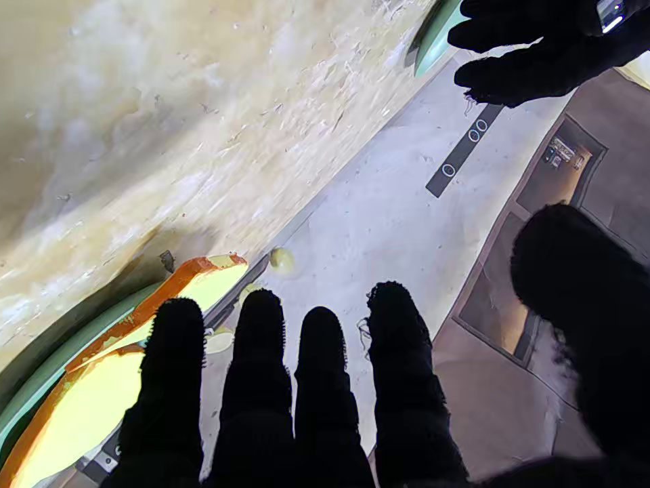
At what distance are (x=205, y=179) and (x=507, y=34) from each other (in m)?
0.23

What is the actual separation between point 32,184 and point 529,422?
0.71 meters

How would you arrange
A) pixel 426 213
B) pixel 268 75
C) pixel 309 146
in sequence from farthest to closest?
1. pixel 426 213
2. pixel 309 146
3. pixel 268 75

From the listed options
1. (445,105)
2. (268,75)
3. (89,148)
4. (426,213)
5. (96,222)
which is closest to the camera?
(89,148)

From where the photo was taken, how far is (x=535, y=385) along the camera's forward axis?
2.051 ft

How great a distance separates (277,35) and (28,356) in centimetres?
21.3

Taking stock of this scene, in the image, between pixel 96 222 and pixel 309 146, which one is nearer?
pixel 96 222

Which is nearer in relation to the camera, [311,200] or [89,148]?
[89,148]

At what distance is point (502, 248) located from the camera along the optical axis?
0.72m

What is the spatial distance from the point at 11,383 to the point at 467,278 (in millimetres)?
647

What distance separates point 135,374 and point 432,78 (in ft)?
2.61

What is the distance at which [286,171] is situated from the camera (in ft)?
1.21

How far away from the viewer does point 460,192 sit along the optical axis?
752 mm

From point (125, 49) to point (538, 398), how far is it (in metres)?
0.73

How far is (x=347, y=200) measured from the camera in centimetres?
68.7

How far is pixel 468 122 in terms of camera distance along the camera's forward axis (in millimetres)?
817

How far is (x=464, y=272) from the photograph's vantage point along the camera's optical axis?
688 mm

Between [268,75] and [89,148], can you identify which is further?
[268,75]

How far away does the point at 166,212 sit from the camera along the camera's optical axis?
0.22 metres

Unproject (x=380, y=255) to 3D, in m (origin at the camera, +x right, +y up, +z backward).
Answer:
(0.101, -0.020, -0.667)

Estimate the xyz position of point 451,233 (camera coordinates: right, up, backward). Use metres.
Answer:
(0.250, 0.021, -0.713)

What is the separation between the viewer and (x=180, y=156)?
0.19m

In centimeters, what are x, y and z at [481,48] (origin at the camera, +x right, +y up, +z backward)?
(11.7, 14.5, -26.7)
